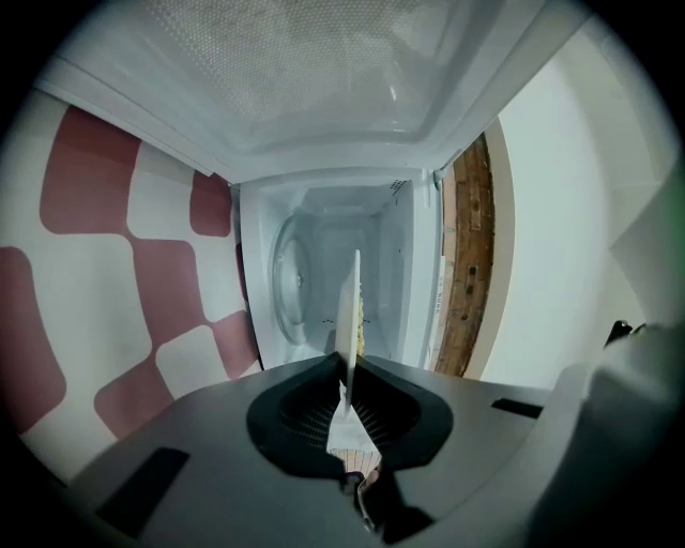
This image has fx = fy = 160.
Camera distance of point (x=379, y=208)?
~32.1 cm
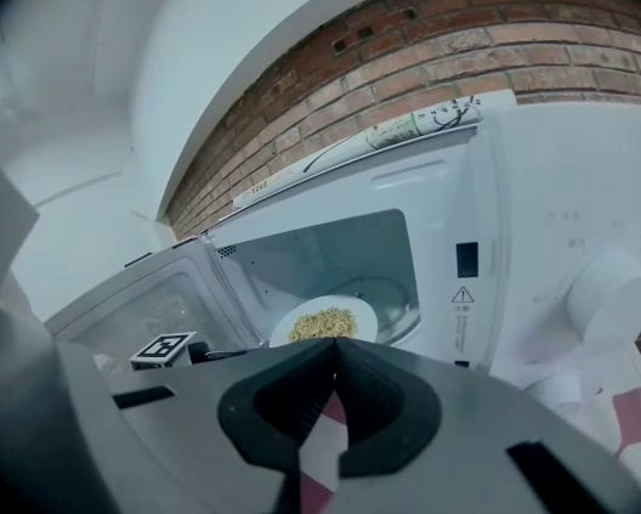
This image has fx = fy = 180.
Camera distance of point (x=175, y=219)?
~159.8 cm
